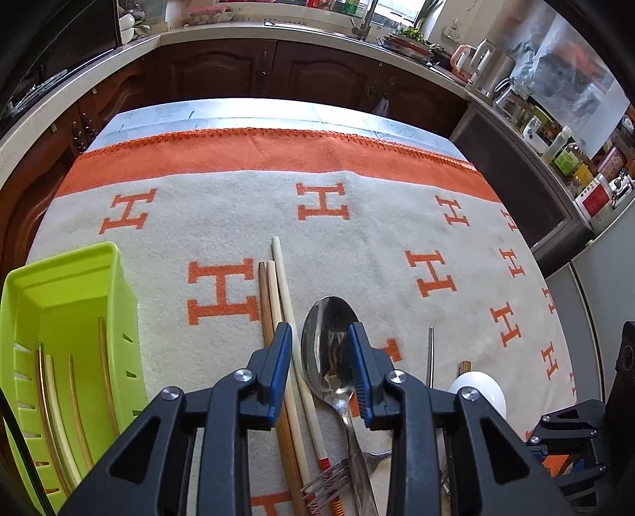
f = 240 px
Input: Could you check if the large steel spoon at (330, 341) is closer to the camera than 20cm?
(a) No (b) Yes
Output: (b) Yes
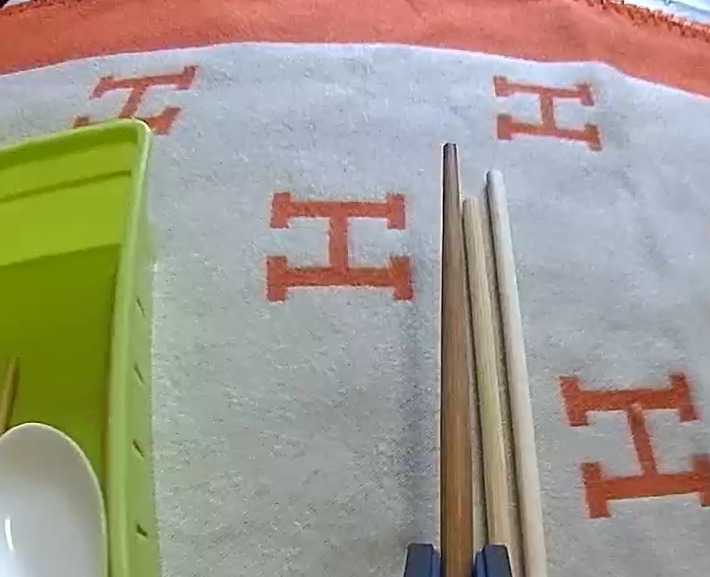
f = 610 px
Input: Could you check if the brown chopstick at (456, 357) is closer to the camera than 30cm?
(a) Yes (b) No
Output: (a) Yes
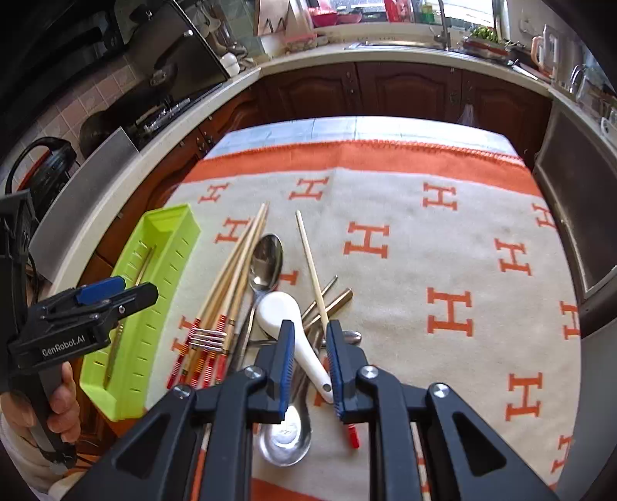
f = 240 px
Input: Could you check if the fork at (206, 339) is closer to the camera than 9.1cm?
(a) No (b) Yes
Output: (a) No
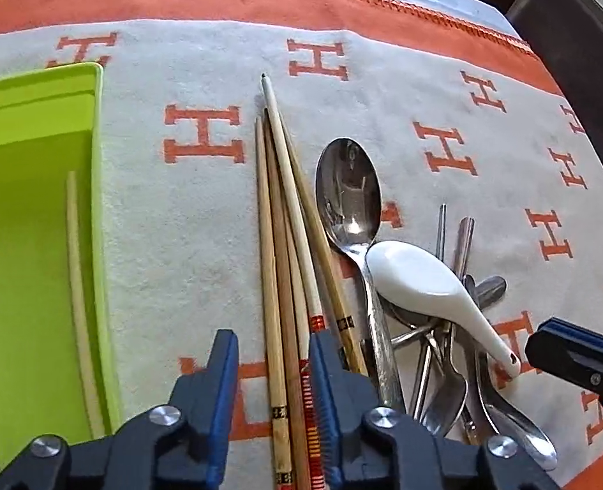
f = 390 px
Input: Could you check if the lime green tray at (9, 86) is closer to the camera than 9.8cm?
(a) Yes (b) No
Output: (b) No
